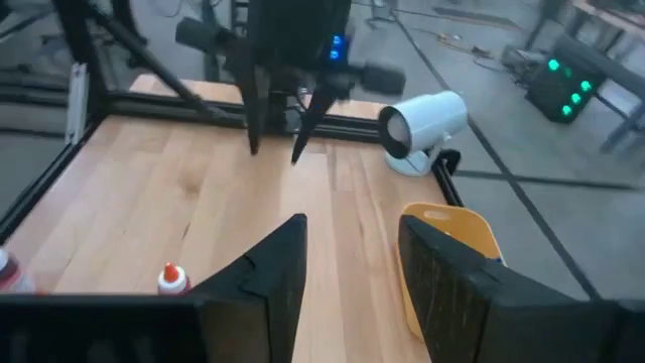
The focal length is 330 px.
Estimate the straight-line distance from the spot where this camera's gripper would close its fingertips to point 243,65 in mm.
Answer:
201

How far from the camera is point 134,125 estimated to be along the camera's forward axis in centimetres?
67.8

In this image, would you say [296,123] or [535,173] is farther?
[535,173]

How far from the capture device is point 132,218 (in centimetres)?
51.2

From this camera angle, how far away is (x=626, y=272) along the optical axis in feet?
5.647

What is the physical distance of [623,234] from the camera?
194.7cm

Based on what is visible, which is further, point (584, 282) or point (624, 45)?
point (624, 45)

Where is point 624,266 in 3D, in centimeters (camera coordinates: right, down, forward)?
(163.3, 48.0, 175.1)

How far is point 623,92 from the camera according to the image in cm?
288.0

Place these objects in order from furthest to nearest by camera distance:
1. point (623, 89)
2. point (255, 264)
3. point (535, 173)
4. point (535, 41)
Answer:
point (535, 41), point (623, 89), point (535, 173), point (255, 264)

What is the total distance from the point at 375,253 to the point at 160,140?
475 mm

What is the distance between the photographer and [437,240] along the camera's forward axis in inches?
3.30

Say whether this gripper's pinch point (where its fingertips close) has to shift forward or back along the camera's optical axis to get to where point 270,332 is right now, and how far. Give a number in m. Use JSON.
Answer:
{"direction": "back", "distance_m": 0.042}

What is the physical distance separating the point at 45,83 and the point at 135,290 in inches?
21.86

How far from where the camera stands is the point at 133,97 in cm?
71.4

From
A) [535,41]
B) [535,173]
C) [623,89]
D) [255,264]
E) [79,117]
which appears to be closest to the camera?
[255,264]

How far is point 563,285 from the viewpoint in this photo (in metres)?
1.594

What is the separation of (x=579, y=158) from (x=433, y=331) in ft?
10.386

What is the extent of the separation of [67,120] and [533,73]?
4211mm

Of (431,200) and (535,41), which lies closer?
(431,200)

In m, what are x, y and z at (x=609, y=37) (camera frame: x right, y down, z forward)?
(2.665, -1.300, 3.009)

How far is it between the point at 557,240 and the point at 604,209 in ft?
1.984

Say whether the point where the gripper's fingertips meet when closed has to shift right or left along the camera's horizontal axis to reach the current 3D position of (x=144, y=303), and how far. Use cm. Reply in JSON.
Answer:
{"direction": "left", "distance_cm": 3.1}

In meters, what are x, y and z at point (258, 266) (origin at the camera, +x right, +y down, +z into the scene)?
(-0.014, 0.019, 0.071)

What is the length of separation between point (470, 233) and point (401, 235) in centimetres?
49.4

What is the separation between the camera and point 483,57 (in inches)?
153.94

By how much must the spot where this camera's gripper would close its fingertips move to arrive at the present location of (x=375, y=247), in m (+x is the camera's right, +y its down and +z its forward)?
(0.079, 0.098, 0.441)
